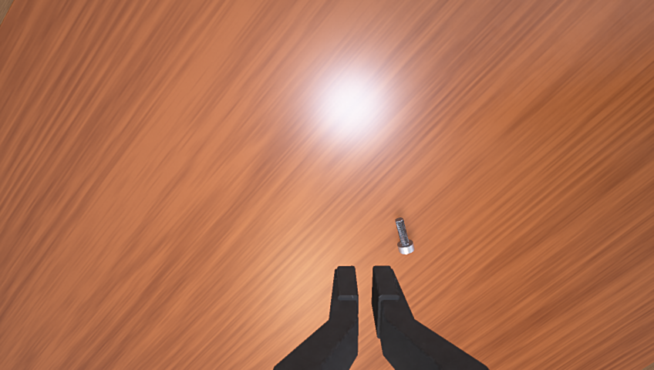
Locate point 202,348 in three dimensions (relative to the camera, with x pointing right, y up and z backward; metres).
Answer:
(-0.105, -0.138, -0.284)

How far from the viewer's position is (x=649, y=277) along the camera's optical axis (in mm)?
250

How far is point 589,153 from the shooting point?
0.728 ft

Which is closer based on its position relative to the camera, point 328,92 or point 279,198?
point 328,92

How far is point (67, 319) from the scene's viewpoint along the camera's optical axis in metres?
0.28

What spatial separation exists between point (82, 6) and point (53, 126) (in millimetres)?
81

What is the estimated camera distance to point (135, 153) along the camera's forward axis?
0.756 feet

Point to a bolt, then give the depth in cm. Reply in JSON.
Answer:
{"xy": [404, 241], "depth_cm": 23.7}

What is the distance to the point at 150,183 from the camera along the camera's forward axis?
23.7 cm

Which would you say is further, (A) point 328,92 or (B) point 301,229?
(B) point 301,229

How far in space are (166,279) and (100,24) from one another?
181mm

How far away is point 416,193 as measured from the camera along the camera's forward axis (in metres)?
0.23

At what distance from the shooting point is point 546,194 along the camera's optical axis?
23.2 centimetres

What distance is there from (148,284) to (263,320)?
94 mm

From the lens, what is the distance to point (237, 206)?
9.49 inches

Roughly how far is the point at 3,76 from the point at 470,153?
0.31 metres

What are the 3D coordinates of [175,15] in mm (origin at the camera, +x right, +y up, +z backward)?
(-91, 102, -202)

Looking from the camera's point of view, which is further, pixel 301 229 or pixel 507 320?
pixel 507 320
